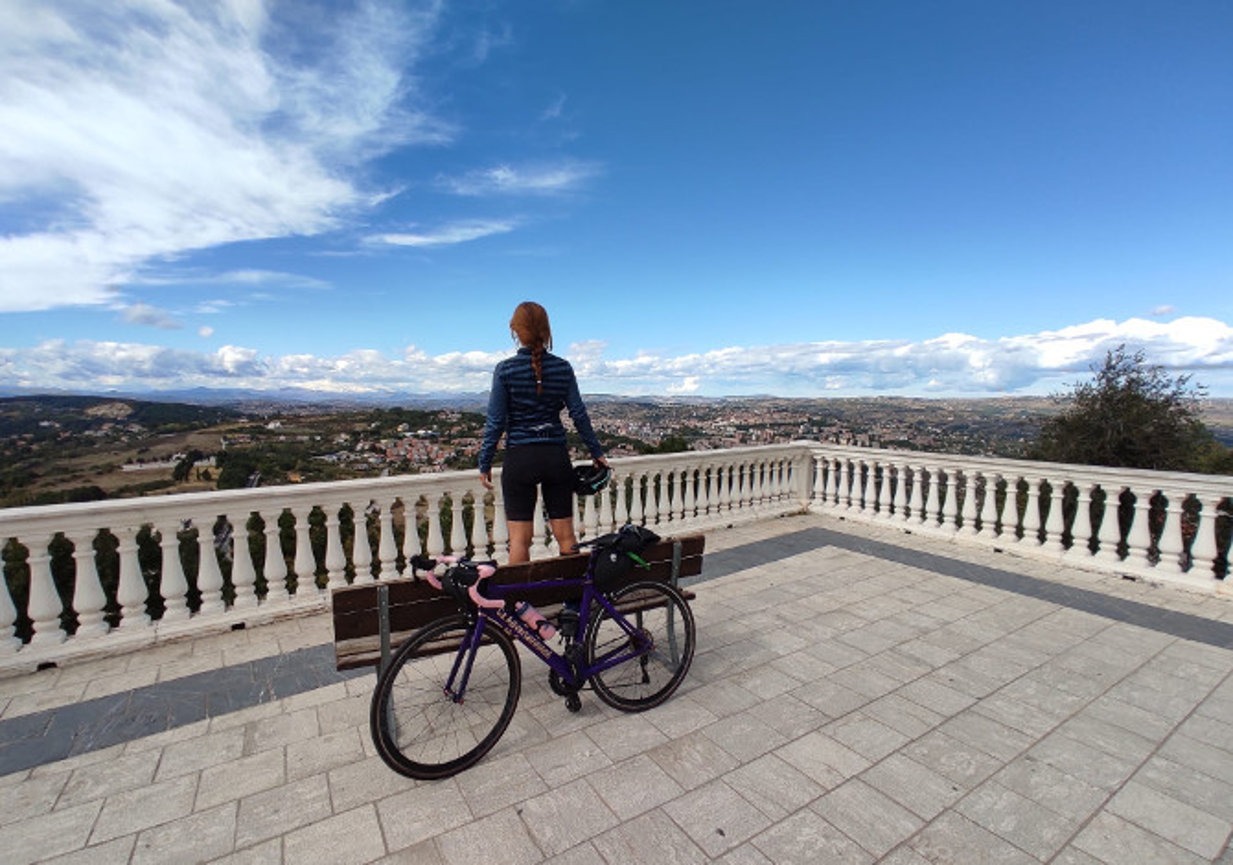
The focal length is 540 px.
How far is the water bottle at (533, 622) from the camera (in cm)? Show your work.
Edges: (516, 602), (553, 638)
True size ≈ 23.1 cm
Size in pixels = √((553 - 516)² + (638 - 602)²) = 52 px
Depth = focal length · true size / size in pixels = 540 · 23.1 / 52 = 239.9 cm
